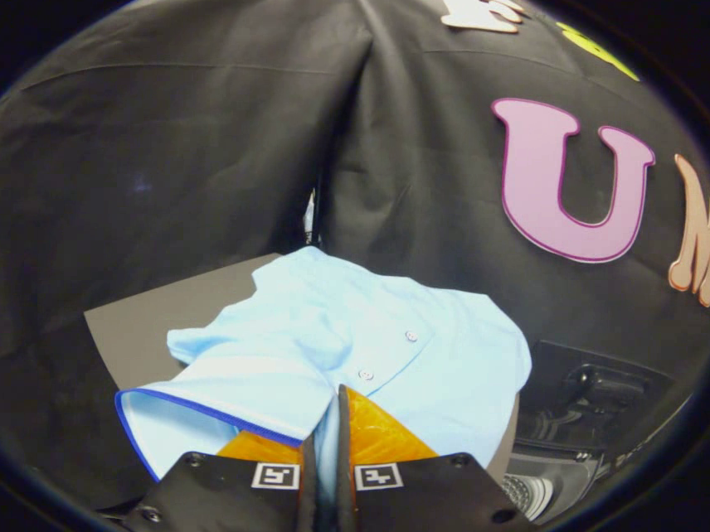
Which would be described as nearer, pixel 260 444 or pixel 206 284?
pixel 260 444

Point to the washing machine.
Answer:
(574,427)

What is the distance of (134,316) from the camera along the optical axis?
0.20m

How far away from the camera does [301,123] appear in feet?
1.22

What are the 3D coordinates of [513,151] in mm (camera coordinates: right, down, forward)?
(271, -228, 366)

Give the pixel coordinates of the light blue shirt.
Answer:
(346, 348)

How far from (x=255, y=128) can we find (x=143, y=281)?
0.28m

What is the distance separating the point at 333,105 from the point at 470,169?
27.2 cm

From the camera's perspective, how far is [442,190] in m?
0.47

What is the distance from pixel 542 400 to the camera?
0.820 feet

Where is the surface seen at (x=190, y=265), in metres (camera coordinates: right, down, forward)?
(-0.225, -0.004, 0.326)

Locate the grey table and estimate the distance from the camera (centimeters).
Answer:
[147, 327], 19.2 centimeters

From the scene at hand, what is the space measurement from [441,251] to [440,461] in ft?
1.59

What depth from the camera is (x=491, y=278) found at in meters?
0.46

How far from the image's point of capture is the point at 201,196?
11.96 inches

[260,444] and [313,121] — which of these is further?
[313,121]

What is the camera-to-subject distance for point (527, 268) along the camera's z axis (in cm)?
41.5

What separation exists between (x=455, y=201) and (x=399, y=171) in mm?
124

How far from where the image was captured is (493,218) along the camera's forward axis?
0.43 m

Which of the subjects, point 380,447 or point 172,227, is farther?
point 172,227
